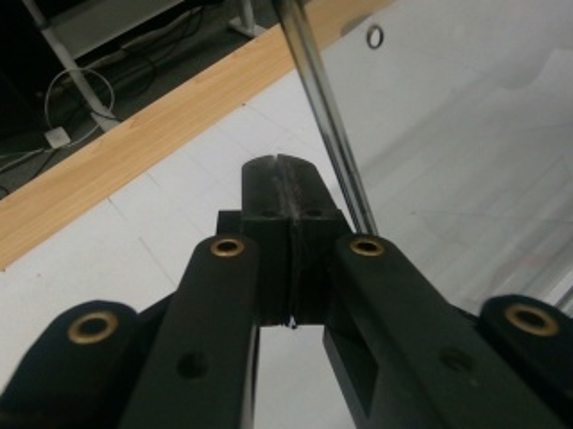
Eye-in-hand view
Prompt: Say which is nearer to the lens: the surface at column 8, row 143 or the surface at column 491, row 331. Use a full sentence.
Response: Depth-wise, of the surface at column 8, row 143 and the surface at column 491, row 331, the nearer is the surface at column 491, row 331.

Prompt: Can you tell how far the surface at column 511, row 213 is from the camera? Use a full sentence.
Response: The surface at column 511, row 213 has a depth from the camera of 8.1 inches.

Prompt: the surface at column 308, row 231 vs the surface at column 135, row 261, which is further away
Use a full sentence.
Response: As for the surface at column 308, row 231 and the surface at column 135, row 261, the farther away is the surface at column 135, row 261.

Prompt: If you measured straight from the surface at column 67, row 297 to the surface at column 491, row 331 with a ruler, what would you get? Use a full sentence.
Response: The distance from the surface at column 67, row 297 to the surface at column 491, row 331 is 8.7 inches.

